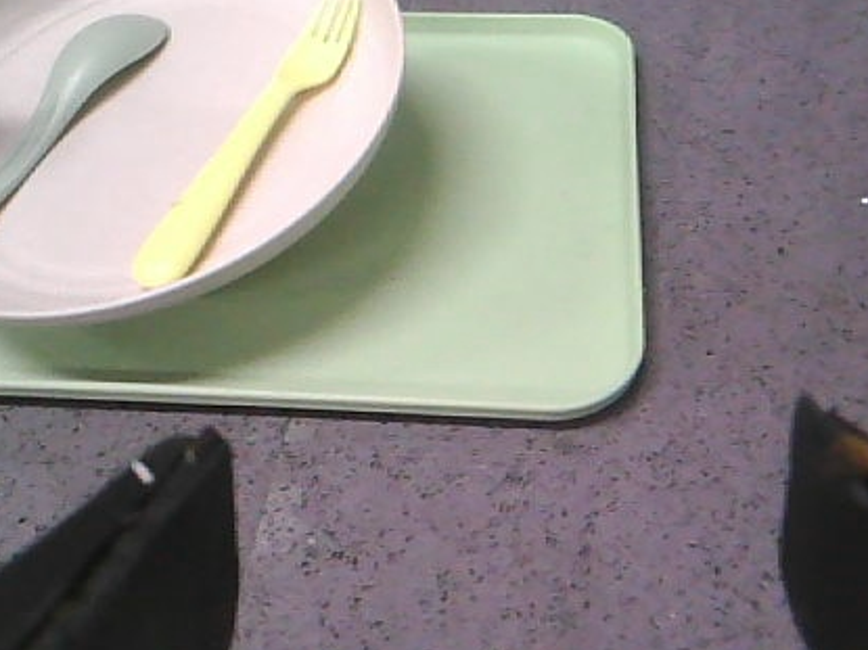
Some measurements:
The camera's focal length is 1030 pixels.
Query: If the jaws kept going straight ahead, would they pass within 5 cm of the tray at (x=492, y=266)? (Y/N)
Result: N
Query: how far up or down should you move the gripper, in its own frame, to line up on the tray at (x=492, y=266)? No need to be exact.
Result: Down 10 cm
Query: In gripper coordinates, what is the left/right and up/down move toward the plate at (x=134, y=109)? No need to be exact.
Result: Left 17 cm, down 5 cm
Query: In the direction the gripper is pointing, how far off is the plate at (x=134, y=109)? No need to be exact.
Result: About 37 cm
